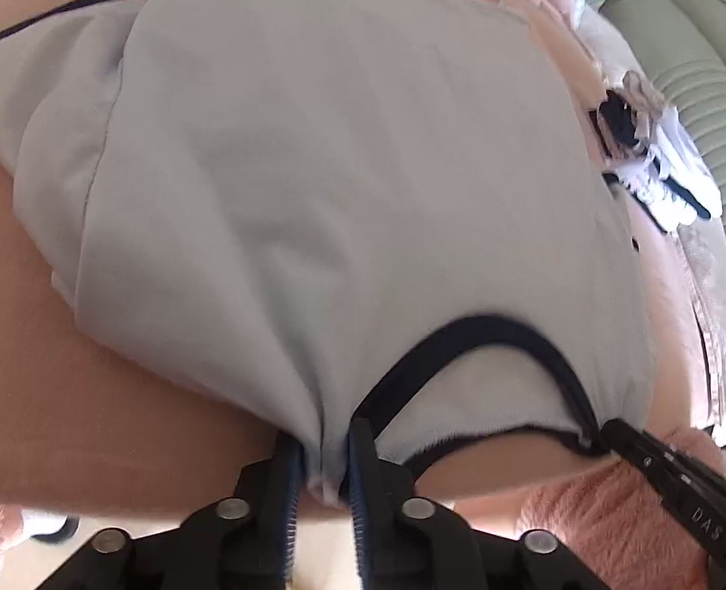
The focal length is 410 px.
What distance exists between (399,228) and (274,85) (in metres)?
0.075

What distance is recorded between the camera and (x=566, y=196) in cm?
24.8

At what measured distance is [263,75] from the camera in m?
0.138

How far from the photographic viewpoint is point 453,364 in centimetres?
16.5

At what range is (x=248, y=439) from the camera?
0.115 meters

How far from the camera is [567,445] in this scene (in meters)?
0.202

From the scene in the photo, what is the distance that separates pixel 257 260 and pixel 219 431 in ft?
0.175

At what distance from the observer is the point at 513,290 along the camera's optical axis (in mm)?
191

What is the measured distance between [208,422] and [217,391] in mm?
15

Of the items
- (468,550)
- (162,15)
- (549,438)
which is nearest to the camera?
(468,550)

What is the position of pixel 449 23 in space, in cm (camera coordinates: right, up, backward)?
(7.9, 23.1, -28.4)

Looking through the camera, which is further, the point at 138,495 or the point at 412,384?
the point at 412,384

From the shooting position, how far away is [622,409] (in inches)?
8.49

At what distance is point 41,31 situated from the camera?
99mm

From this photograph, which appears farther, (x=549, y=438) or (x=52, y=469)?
(x=549, y=438)

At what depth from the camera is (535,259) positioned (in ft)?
0.679

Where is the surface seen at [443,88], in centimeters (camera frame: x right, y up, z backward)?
(5.0, 12.4, -21.8)

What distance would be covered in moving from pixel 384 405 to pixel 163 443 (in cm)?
7.5

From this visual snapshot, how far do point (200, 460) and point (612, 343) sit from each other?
0.244m

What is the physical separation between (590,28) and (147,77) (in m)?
1.174

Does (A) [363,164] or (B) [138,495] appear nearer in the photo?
(B) [138,495]

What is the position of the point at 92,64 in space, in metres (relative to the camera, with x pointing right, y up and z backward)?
(-0.094, 0.087, -0.105)

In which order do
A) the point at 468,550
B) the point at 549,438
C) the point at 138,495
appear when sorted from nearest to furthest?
the point at 468,550, the point at 138,495, the point at 549,438
